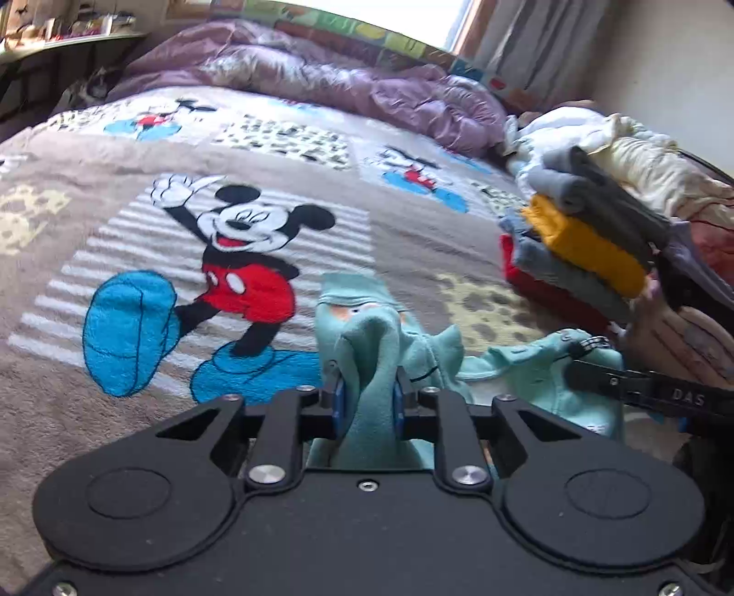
How far does the camera sit from the Mickey Mouse blanket @ (230, 239) (inches)? Leave out the unit.
Answer:
12.7
How far does the camera sit from the surface at (182, 325) (inches)? Leave out the unit.
Answer:
8.7
How far does the camera sit from the small teal garment @ (367, 349) (inches)? Leave out the unit.
Answer:
5.9
How far does the camera sit from the purple duvet @ (321, 87) (inches)? Leave out the unit.
Answer:
42.1
How far does the camera sit from the surface at (427, 313) (inches)? Leave out the unit.
Answer:
13.2
How far does the camera sit from the surface at (258, 336) (inches)? Leave out the unit.
Answer:
9.4
Is the surface at (149, 284) or the surface at (484, 347) the nearer one?
Answer:
surface at (149, 284)
